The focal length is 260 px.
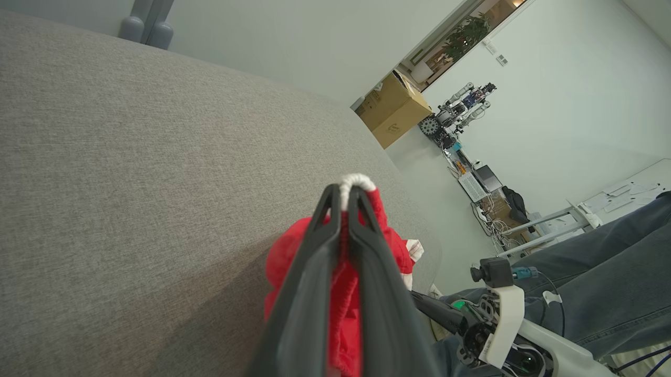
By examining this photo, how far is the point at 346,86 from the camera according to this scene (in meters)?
1.059

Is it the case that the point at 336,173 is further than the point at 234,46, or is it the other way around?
the point at 234,46

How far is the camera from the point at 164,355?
13.8cm

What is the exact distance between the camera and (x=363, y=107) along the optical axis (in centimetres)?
129.1

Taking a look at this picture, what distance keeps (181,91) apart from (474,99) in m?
3.216

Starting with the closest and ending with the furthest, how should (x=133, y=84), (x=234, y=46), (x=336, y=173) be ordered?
(x=133, y=84)
(x=336, y=173)
(x=234, y=46)

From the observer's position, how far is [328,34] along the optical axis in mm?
759

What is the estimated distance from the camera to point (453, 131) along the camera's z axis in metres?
2.981

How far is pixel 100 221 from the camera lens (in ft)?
0.476

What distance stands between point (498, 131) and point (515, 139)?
198 millimetres

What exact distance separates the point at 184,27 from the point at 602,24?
3.798 metres

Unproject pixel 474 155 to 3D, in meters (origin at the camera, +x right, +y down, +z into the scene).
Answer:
(1.698, -0.409, 3.119)

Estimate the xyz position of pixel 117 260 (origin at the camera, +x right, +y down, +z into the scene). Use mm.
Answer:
(-124, 41, 143)

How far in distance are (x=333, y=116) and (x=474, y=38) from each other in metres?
3.610

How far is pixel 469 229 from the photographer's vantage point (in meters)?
2.169

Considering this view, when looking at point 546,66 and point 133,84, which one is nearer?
point 133,84

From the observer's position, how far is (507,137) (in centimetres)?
293.1
